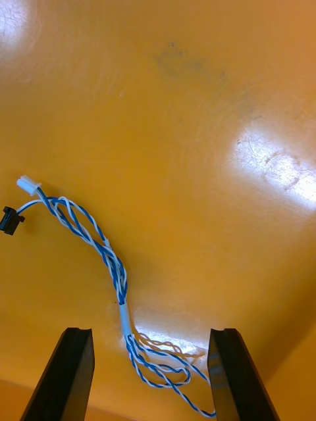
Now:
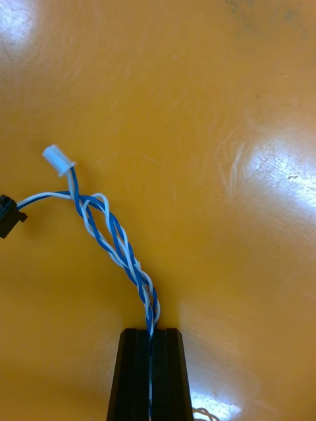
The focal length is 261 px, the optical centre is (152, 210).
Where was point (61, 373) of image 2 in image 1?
[57, 318]
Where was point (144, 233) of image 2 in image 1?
[109, 217]
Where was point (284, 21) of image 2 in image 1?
[195, 70]
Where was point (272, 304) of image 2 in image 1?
[204, 264]
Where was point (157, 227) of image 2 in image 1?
[118, 212]
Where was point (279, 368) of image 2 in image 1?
[213, 309]
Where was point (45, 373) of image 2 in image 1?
[45, 318]
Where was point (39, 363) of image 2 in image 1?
[41, 311]
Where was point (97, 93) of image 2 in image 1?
[70, 122]
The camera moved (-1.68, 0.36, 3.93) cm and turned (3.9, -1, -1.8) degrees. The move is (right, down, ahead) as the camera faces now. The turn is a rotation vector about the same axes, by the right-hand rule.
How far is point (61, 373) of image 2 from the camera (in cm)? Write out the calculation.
Same point in image 1: (57, 318)
Lens distortion: too large to triangulate
Depth by eye: about 10.3 cm
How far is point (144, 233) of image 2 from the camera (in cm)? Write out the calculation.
Same point in image 1: (109, 217)
Lens distortion: small
With the camera's turn undone = (109, 217) rotated by (-3.9, 1, 1.8) degrees = (113, 234)
Shift in x = 113 - 144 = -31 px
Pixels from centre = 113 - 152 = -39 px
Depth = (focal length * move right - pixels from centre * move ahead) / shift = (261 * (-1.68) - (-39) * 3.93) / (-31) = (-438.48 - (-153.27)) / (-31) = -285.21 / (-31) = 9.2 cm
